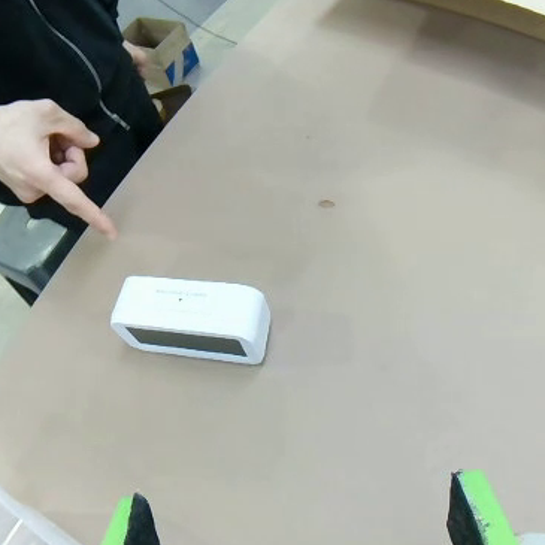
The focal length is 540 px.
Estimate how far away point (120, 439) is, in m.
0.497
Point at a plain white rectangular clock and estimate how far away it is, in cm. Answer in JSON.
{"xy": [193, 320], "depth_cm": 45.0}
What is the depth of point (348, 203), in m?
0.547
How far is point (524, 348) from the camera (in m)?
0.464
